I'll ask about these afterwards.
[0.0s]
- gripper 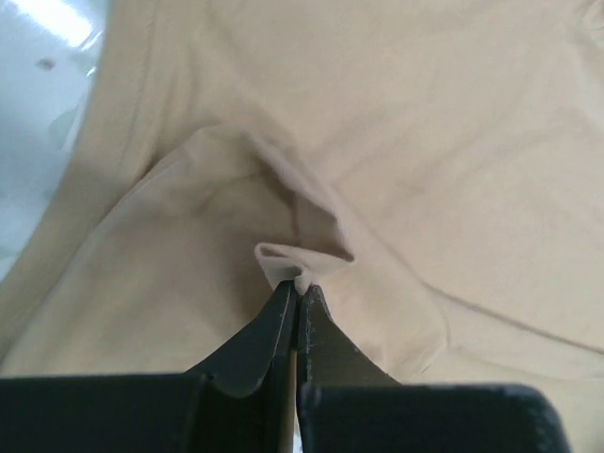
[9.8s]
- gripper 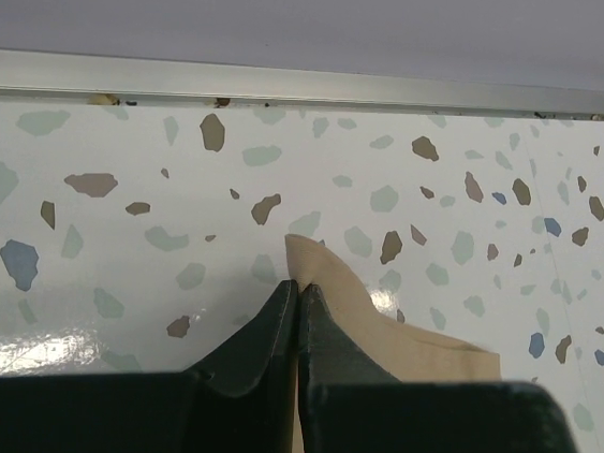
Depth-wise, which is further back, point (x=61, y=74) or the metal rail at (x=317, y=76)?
The metal rail at (x=317, y=76).
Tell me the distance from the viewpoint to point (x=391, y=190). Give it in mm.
Roughly 241 millimeters.
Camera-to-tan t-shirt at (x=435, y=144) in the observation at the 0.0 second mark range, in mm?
Roughly 244 millimeters.
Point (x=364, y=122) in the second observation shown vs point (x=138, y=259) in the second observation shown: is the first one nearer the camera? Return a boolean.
False
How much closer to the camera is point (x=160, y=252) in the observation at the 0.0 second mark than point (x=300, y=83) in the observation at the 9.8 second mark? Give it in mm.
52 millimeters.
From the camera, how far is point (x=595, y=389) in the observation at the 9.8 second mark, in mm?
Roughly 256 millimeters.
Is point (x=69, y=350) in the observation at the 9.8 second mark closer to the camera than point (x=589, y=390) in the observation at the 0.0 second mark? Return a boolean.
True
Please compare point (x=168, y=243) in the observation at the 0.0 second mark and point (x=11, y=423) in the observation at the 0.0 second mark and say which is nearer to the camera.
Point (x=11, y=423) in the observation at the 0.0 second mark.
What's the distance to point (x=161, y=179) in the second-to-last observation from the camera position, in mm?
Roughly 178 millimeters.
